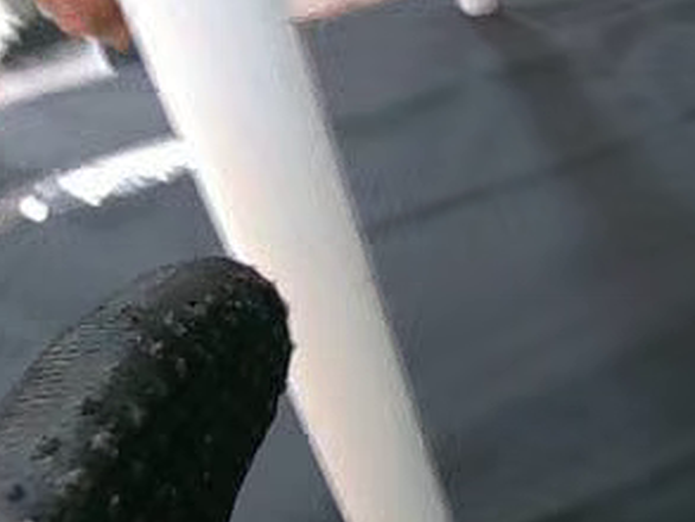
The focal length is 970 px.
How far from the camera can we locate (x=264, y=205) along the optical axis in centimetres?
19.8

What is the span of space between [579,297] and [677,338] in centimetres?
4.5

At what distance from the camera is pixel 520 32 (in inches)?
24.25

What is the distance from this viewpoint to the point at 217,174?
197 mm

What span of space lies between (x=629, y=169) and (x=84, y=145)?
349mm

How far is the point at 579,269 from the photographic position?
0.370 metres

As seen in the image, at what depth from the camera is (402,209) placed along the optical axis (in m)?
0.450

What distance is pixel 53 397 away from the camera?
0.242ft

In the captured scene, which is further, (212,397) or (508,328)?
(508,328)

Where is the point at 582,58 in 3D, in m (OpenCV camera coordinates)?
(0.139, -0.120, 0.556)

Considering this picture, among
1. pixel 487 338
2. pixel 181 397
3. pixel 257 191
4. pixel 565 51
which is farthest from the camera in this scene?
pixel 565 51

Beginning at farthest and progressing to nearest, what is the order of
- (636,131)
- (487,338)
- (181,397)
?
(636,131), (487,338), (181,397)

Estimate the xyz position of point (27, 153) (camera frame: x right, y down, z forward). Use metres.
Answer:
(-0.196, -0.068, 0.635)

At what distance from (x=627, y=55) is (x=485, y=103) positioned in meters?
0.091

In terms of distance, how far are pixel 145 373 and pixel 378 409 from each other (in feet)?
0.529

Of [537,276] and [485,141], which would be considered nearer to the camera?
[537,276]

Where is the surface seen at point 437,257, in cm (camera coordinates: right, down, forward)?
(3.8, -0.1, 40.6)

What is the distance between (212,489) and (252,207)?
117mm

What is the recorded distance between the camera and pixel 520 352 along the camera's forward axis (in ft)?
1.101

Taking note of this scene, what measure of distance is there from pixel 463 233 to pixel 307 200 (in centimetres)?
22.4

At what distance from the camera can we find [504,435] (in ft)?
0.989

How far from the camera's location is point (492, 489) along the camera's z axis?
283mm
